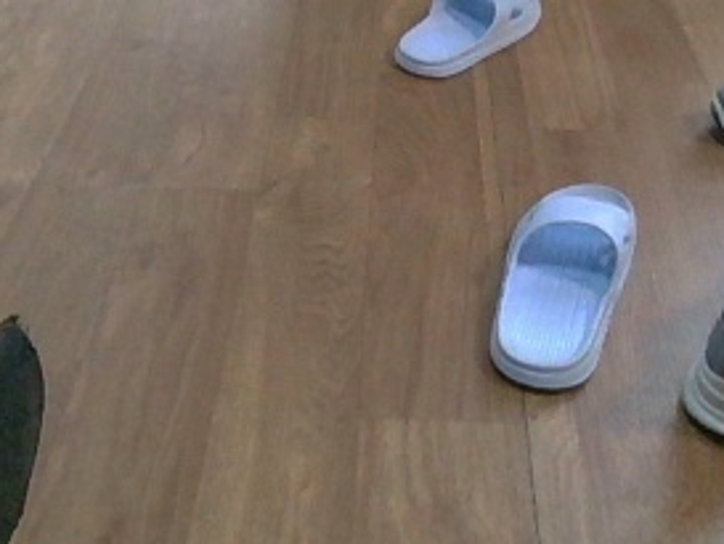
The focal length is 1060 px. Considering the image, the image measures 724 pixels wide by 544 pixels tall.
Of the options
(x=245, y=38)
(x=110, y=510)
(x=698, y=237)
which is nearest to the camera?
(x=110, y=510)

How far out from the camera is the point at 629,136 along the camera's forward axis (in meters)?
1.05

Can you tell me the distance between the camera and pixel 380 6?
4.235ft

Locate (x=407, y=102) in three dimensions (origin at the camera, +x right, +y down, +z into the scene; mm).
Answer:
(48, -180, 1111)

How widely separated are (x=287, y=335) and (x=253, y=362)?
1.51 inches

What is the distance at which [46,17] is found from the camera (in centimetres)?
126.6

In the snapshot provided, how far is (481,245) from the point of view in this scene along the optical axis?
924 mm

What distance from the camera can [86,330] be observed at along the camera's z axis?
84.1cm

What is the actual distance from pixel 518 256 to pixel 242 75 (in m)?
0.44

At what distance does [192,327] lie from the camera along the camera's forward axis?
33.24 inches

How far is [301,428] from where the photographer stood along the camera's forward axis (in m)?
0.77

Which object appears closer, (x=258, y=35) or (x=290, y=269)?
(x=290, y=269)

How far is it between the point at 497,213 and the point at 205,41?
459mm

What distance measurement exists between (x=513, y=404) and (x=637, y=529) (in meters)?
0.12

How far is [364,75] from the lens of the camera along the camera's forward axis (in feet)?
3.78

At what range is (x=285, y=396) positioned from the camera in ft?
2.60

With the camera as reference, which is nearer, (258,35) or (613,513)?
(613,513)

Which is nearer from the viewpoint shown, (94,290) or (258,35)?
(94,290)

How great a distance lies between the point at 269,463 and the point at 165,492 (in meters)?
0.07

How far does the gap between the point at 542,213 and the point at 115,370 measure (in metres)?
0.36

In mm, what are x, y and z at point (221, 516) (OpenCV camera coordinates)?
(-91, 156, 708)

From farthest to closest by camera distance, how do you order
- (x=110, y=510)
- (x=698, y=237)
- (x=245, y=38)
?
1. (x=245, y=38)
2. (x=698, y=237)
3. (x=110, y=510)

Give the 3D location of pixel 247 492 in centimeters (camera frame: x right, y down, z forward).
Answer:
(-7.5, 14.4, 72.3)
